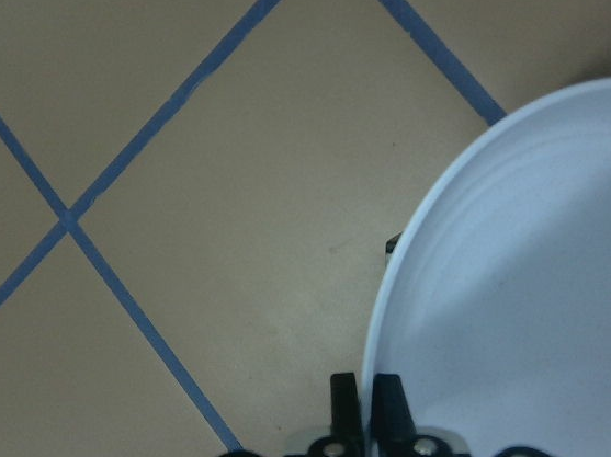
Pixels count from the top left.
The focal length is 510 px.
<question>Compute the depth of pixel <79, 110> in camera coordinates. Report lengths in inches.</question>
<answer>About 13.1 inches from the camera.</answer>
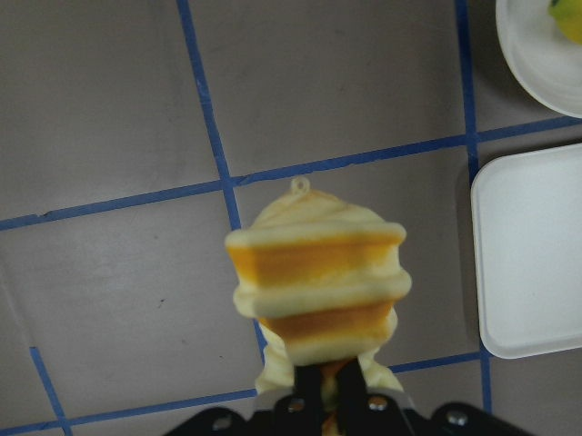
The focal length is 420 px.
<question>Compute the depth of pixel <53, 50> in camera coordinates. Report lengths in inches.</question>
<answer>About 14.6 inches from the camera.</answer>
